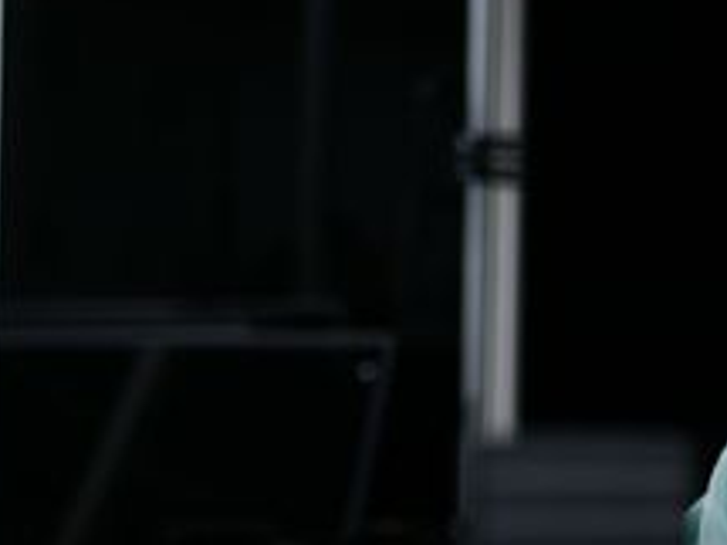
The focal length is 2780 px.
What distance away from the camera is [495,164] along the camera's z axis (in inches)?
119

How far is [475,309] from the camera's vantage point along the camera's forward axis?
9.92ft

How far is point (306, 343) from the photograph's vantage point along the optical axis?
3.01 meters

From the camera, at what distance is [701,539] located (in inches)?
72.9

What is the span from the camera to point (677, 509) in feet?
2.82

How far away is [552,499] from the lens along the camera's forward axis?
32.8 inches

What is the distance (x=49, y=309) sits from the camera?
11.9 feet
